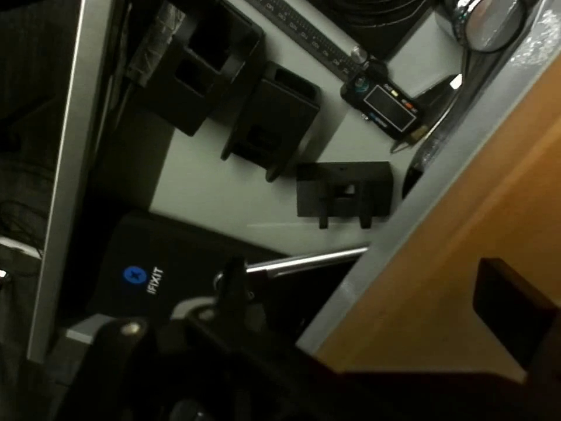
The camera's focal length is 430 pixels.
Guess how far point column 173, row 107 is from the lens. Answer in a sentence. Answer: Measured from the camera, point column 173, row 107 is 29.5 centimetres away.
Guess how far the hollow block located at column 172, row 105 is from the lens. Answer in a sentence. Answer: Measured from the camera, the hollow block located at column 172, row 105 is 29.4 centimetres away.
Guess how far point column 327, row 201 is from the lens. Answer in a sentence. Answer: Measured from the camera, point column 327, row 201 is 34.4 centimetres away.
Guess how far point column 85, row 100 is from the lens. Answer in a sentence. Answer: Measured from the camera, point column 85, row 100 is 27.2 centimetres away.
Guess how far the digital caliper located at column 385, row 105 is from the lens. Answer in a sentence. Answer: Measured from the camera, the digital caliper located at column 385, row 105 is 31.8 centimetres away.
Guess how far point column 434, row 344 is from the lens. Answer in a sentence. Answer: Measured from the camera, point column 434, row 344 is 25.8 centimetres away.
